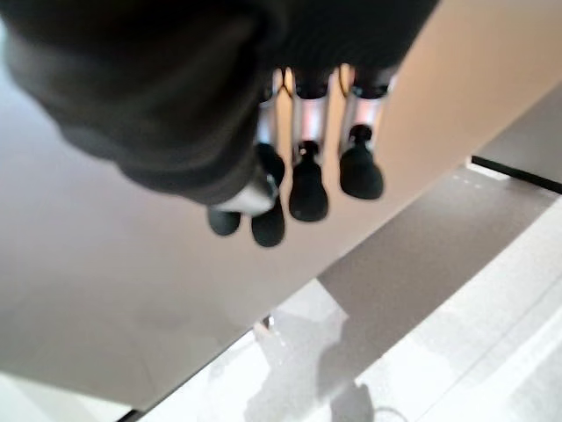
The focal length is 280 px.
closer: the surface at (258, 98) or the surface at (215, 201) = surface at (258, 98)
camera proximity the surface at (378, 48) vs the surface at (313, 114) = surface at (378, 48)
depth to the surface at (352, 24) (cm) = 6.4
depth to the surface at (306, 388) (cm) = 75.7
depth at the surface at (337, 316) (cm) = 86.5
